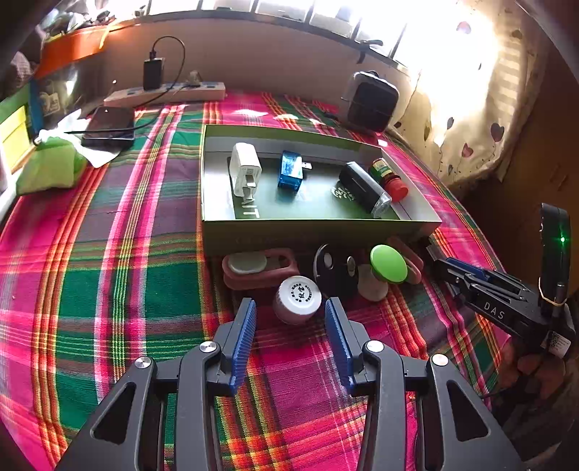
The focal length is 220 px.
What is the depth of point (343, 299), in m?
0.154
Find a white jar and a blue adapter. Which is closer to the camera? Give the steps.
White jar: at (297, 298), depth ≈ 12.7 cm
Blue adapter: at (290, 170), depth ≈ 21.0 cm
Depths: 12.7 < 21.0
Closer: white jar
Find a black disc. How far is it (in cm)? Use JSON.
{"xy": [334, 272], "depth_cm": 14.4}
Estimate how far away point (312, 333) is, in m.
0.135
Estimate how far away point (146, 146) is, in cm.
21.0
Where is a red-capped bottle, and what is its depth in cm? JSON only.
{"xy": [389, 178], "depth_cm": 24.6}
